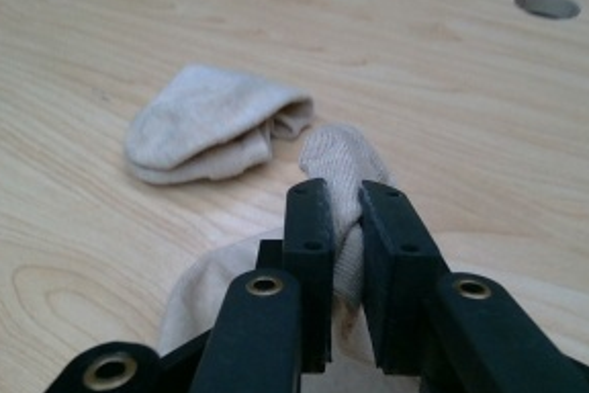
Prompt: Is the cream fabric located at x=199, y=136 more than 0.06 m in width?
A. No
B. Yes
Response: B.

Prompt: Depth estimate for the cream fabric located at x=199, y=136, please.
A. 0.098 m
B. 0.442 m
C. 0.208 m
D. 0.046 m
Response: C.

